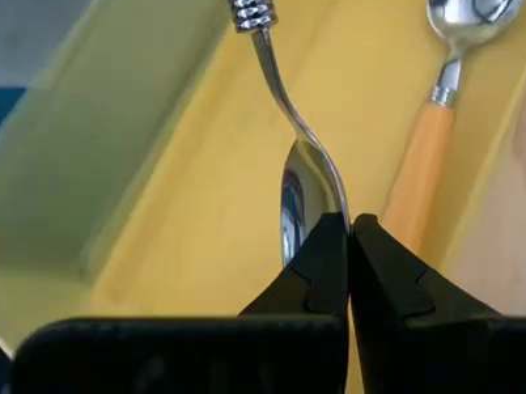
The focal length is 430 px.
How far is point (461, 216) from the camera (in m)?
0.153
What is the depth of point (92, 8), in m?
0.186
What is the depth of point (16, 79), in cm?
179.5
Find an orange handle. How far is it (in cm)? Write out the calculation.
Pixel: (406, 217)
Endpoints: (399, 170), (438, 182)
Size in the image = sqrt((438 - 399)**2 + (182 - 170)**2) = 41 px
Physical size ~ 1.5 cm
Distance = focal length * physical size / size in the image = 430 * 1.5 / 41 = 15.7 cm
